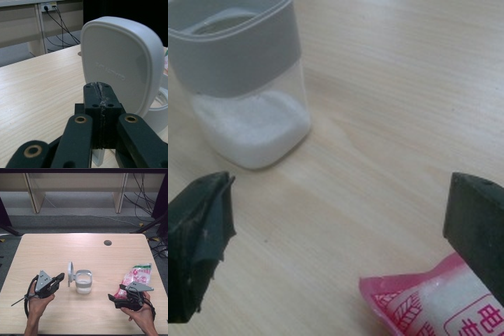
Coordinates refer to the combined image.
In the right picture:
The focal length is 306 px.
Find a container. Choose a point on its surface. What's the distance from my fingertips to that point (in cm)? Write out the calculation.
Where the fingertips would meet: at (334, 185), depth ≈ 11.2 cm
Container: at (243, 84), depth ≈ 17.2 cm
Ahead = object depth − fingertip depth = 17.2 − 11.2 = 6.0 cm
Right of the fingertips ≈ -4.7 cm
Down from the fingertips ≈ -5.4 cm
Distance = √(ahead² + right² + down²) = √(6.0² + (-4.7)² + (-5.4)²) = 9.3 cm
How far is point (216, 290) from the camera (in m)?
0.171
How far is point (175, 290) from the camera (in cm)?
6.5
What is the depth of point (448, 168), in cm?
21.1
